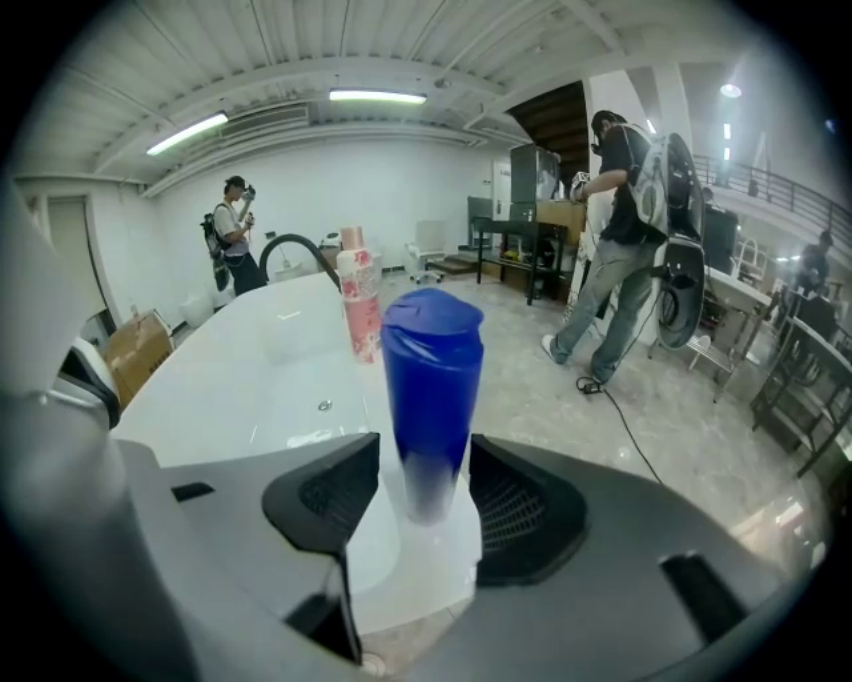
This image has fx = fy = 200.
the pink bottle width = 2 inches
